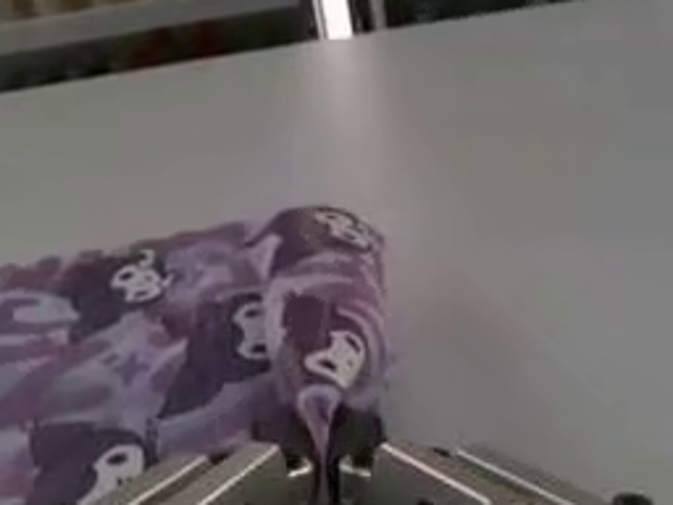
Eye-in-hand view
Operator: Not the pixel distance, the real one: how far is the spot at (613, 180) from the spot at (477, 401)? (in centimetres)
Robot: 14.6
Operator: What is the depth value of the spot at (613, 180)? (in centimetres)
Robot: 37.7
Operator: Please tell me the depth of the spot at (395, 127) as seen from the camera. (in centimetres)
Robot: 45.9
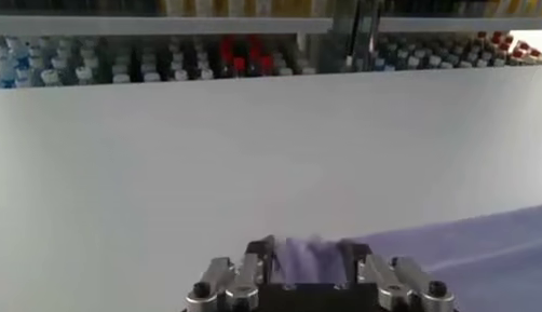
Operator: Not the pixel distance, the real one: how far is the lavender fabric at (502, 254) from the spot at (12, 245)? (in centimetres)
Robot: 32.2
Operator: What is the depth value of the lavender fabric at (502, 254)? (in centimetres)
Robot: 23.9
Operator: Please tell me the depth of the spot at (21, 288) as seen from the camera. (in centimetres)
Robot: 20.0
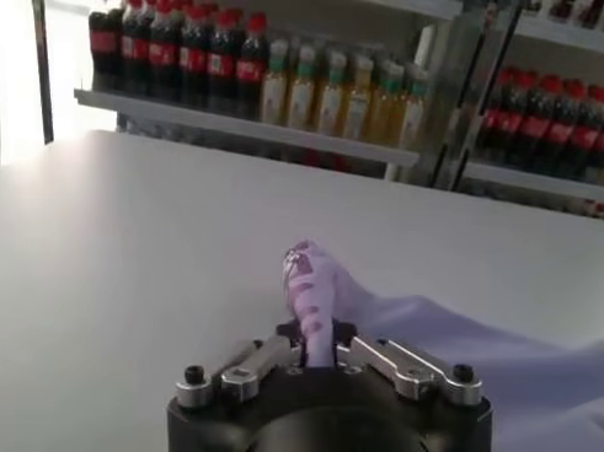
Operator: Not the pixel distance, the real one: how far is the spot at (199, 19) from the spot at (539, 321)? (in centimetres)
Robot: 97.5
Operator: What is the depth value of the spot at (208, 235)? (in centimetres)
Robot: 34.0
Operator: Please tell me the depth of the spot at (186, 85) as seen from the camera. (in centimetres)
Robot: 100.8
